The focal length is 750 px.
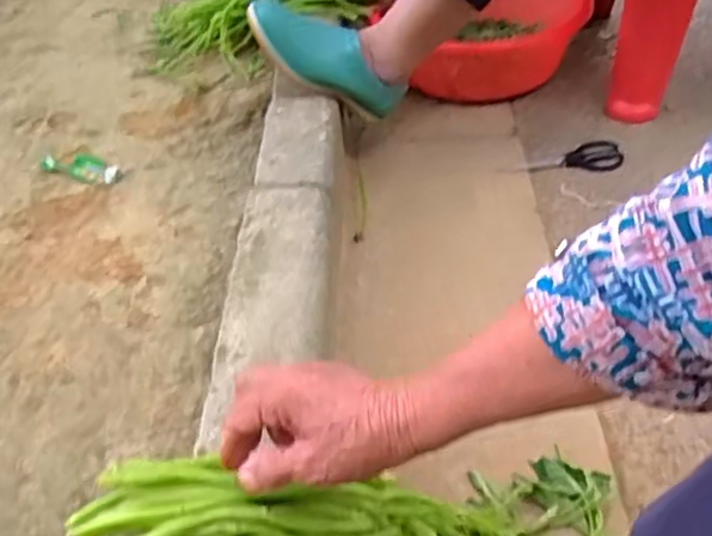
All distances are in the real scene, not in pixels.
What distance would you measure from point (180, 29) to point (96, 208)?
0.506 meters

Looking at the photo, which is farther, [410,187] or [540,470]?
[410,187]

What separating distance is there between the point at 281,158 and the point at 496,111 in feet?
1.541

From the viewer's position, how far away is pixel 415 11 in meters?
0.950

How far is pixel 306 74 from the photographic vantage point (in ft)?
3.145

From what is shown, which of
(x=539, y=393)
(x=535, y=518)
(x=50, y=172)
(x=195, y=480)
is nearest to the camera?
(x=539, y=393)

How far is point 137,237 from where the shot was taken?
907 mm

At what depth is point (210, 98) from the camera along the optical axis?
116.8 cm

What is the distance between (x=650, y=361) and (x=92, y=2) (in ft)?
4.784

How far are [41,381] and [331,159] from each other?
392 mm

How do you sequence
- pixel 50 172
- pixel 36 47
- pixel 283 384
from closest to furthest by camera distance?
pixel 283 384, pixel 50 172, pixel 36 47

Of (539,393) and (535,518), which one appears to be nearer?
(539,393)

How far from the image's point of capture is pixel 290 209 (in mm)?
785

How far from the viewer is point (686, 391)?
0.365 metres

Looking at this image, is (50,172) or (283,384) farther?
(50,172)

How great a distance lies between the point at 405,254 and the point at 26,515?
0.527 metres

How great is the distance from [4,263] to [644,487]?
72.9 cm

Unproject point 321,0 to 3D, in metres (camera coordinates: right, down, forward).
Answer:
(-0.053, -0.418, 1.183)

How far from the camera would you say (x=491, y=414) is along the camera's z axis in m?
0.396

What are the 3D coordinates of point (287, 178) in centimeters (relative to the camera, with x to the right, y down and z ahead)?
(-7.5, -9.7, 82.7)

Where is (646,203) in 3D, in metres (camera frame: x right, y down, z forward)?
(0.132, -0.029, 0.341)

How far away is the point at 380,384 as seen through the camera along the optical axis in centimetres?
42.9

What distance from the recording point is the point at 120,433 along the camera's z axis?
66.3cm
